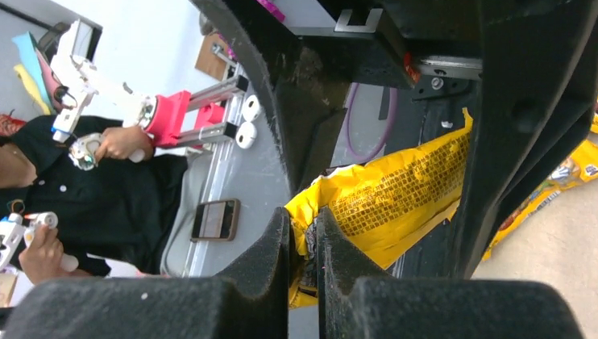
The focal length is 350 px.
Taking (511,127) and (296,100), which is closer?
(511,127)

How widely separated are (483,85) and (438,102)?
12.74 inches

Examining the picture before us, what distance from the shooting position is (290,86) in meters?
0.16

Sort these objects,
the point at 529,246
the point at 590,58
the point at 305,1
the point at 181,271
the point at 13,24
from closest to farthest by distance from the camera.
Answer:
the point at 590,58, the point at 529,246, the point at 305,1, the point at 181,271, the point at 13,24

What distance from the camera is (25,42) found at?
6.559 ft

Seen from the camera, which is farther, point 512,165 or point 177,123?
point 177,123

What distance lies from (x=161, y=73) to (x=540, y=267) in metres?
2.54

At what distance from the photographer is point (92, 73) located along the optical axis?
761 mm

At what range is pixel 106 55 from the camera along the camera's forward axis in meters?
2.23

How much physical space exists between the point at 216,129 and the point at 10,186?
526 mm

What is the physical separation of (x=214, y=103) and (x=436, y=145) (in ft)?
2.44

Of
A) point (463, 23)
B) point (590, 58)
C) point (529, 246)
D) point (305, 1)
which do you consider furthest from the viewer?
point (305, 1)

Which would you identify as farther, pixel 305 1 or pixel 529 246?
pixel 305 1

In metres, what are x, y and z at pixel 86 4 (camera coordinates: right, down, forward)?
(-1.299, -1.008, 2.179)

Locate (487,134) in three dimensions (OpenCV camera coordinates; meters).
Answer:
(0.055, -0.010, 0.101)

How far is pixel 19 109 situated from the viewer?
1.97 metres

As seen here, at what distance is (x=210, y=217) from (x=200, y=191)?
0.19 metres

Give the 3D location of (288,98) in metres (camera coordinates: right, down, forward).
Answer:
(-0.005, -0.032, 0.159)

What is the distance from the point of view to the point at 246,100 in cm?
74.4

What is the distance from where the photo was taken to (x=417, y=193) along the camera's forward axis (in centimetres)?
14.7

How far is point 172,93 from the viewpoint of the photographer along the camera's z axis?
96.55 inches

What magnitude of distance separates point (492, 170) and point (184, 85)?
8.609ft

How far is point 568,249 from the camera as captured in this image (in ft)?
0.88
